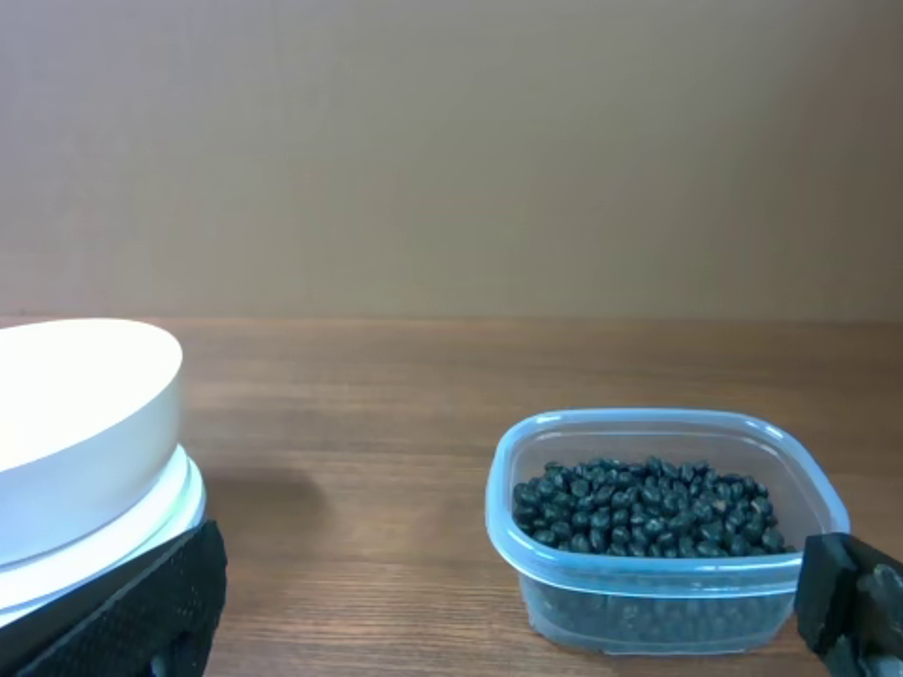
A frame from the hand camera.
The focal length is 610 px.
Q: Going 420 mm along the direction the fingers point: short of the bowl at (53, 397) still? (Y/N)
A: N.
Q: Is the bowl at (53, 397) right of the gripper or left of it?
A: Left.
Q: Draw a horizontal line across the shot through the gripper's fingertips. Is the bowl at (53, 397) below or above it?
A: Above.
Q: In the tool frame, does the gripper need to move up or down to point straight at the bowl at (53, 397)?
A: Down.
